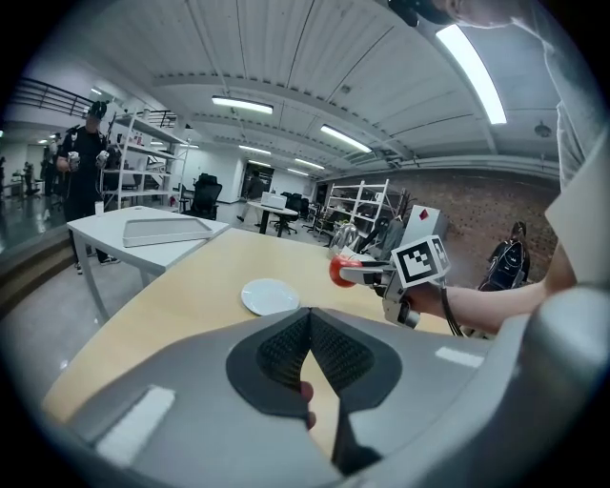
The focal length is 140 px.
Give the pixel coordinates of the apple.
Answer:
(335, 273)

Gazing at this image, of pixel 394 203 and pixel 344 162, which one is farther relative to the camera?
pixel 344 162

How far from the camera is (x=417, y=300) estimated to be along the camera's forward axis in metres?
0.200

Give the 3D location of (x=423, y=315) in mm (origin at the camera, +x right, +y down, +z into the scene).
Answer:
(435, 286, 415)

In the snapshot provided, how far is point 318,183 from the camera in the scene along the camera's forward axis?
208.82 inches

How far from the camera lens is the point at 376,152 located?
10.131 feet

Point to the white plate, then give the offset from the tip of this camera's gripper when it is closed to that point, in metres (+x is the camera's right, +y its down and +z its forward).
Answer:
(270, 297), offset (-0.106, 0.098, 0.245)

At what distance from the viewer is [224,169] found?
495.7cm

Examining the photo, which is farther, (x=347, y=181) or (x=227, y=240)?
(x=347, y=181)

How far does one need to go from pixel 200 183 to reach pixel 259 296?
275.9cm

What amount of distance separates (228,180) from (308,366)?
6389 mm

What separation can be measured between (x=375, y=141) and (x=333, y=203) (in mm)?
2543

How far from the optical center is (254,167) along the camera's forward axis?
4.994 m

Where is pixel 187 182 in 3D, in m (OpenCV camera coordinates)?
(-4.987, -2.389, 4.709)

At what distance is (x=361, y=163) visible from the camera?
12.343 ft

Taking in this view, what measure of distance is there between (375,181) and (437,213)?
2.575 metres

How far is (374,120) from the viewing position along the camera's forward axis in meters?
2.068

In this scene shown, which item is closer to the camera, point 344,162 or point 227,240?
point 227,240

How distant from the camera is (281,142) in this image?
420.1cm
